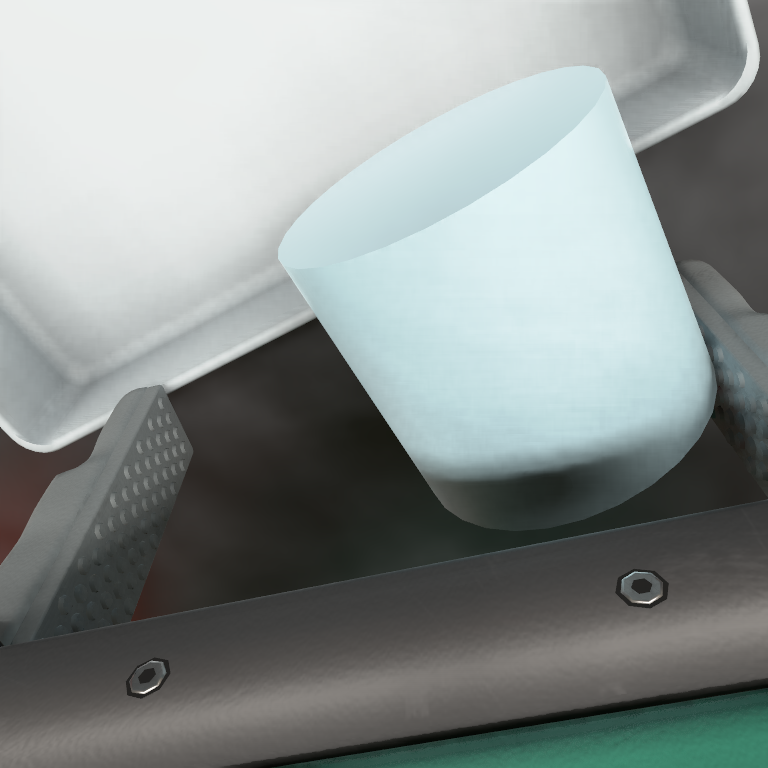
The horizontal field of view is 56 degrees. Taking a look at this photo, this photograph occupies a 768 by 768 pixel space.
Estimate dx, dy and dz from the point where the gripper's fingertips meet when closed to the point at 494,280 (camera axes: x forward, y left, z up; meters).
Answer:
(-0.071, -0.009, 0.009)

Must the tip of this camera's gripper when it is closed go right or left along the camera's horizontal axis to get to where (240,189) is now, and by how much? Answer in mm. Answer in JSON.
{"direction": "left", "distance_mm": 40}

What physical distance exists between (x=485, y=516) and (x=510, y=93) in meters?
0.071

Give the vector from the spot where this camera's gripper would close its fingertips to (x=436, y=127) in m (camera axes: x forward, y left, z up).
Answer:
(-0.034, -0.004, 0.042)

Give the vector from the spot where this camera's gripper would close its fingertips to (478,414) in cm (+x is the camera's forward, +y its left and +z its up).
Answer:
(-5.9, -0.8, -0.9)

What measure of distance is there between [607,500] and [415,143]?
6.9cm

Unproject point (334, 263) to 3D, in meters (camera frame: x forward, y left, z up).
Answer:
(0.098, 0.007, 0.016)

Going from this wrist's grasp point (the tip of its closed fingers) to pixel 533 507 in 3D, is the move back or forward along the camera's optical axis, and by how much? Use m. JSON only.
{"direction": "back", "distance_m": 0.050}

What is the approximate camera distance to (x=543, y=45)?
0.158 metres

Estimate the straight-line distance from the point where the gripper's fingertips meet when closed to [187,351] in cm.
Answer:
5.5

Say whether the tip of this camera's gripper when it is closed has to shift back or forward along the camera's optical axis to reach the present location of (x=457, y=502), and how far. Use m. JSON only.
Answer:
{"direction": "back", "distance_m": 0.040}

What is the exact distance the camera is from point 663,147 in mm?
173

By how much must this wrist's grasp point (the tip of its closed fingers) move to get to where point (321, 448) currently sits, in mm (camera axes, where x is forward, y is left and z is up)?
(55, 24, -24)

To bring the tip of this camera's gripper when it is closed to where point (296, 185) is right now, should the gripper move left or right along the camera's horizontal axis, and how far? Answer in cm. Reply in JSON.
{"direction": "left", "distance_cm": 2.6}

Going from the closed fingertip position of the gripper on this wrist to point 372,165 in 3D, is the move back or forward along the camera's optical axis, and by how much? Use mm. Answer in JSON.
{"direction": "back", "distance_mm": 32}

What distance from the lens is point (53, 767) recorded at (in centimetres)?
6.9

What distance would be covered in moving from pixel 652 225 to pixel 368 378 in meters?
0.048

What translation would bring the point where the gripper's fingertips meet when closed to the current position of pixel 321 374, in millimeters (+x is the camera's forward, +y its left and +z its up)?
(41, 23, -2)

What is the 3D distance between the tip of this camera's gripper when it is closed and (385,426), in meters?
0.054

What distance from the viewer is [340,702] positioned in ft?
0.219
